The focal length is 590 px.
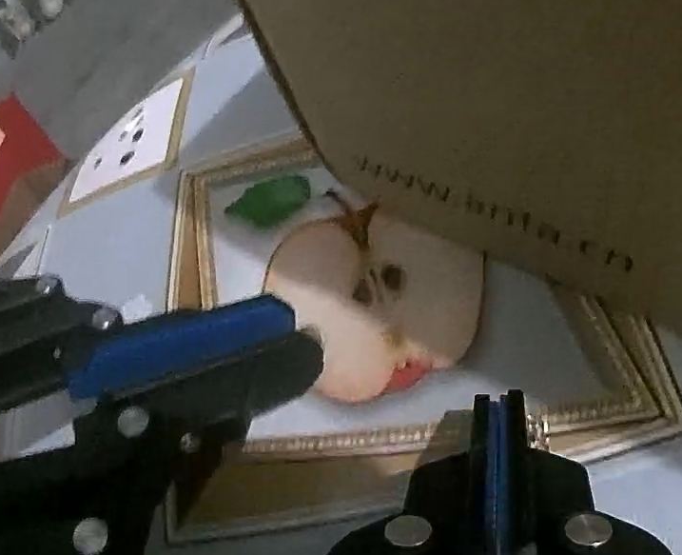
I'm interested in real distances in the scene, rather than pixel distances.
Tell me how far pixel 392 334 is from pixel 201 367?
0.056 metres

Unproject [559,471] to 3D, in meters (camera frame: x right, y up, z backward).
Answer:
(0.037, -0.035, -0.094)

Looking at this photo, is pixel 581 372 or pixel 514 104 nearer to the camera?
pixel 514 104

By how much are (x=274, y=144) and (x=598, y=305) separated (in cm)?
14.1

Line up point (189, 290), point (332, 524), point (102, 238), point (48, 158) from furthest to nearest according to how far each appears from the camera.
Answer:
point (48, 158) > point (102, 238) > point (189, 290) > point (332, 524)

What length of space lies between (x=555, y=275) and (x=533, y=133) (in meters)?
0.057

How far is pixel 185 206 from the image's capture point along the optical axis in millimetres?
231

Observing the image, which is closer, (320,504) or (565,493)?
(565,493)

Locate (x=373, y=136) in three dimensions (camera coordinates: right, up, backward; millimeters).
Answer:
(8, 37, -153)

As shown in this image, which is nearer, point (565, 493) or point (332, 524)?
point (565, 493)

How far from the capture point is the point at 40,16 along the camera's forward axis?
1997 millimetres

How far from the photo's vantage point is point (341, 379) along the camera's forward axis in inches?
6.49

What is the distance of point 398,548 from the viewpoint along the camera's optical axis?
79 mm

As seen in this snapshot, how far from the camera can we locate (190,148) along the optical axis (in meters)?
0.251

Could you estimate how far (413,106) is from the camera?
12.8 cm

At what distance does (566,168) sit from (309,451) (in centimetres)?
10.0

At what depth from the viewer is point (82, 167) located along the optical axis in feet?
0.931

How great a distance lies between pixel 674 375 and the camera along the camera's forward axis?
0.128 m

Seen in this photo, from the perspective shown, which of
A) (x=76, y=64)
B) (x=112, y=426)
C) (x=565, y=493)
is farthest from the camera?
(x=76, y=64)

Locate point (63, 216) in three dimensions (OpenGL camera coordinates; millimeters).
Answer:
(-140, 28, -267)

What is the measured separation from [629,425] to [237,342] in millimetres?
101

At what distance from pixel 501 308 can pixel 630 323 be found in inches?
1.41

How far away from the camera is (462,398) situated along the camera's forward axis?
0.148 meters
